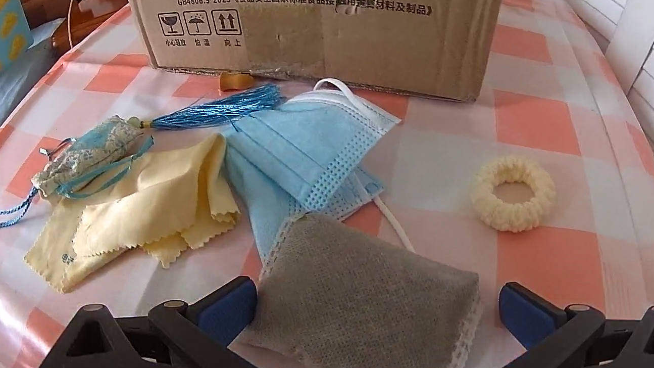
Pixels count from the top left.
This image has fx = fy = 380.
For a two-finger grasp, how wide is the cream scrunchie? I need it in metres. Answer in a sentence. To fit around the cream scrunchie, the fingers should spread 0.039 metres.
